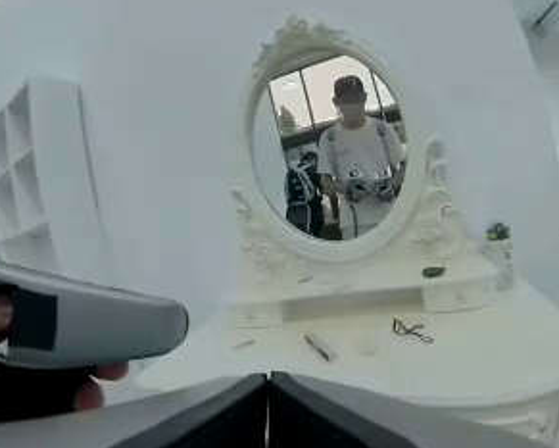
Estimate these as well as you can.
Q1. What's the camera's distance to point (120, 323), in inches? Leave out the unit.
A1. 3.8

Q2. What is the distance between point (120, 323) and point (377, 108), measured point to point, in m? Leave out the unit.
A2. 0.831

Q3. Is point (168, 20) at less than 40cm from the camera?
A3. No

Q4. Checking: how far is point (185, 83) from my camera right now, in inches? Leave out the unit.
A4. 37.6

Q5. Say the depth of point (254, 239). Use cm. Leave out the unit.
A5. 90.9

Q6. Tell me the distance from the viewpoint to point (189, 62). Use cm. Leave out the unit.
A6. 93.6

